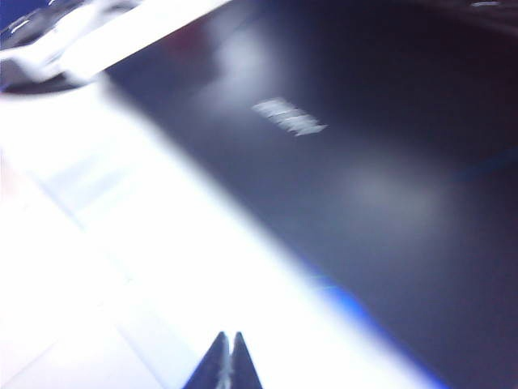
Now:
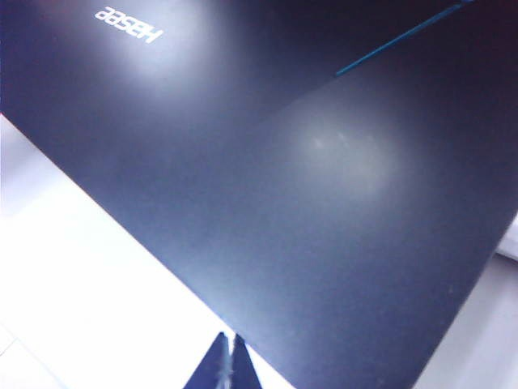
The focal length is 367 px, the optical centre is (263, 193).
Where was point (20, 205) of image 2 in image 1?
[195, 226]
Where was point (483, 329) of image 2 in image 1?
out of view
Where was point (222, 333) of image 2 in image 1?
on the gripper
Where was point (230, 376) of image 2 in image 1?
on the gripper
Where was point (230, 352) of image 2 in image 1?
on the gripper
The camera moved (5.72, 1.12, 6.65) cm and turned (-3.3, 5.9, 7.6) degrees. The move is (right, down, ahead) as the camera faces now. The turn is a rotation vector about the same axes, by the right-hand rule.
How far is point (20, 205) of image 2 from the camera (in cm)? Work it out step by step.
In image 1: (195, 226)
Lens distortion: small
Corrected for the turn = (195, 226) rotated by (3.3, -5.9, -7.6) degrees = (159, 217)
Disparity in x = 159 - 20 = 139 px
Pixels from centre = 159 - 263 = -104 px
Depth = (focal length * move right - pixels from centre * move ahead) / disparity = (367 * 5.72 - (-104) * 6.65) / 139 = (2099.24 - (-691.6)) / 139 = 2790.84 / 139 = 20.1 cm
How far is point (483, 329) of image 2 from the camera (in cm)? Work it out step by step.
In image 1: out of view, so can't triangulate
Depth by eye ~ 12.7 cm
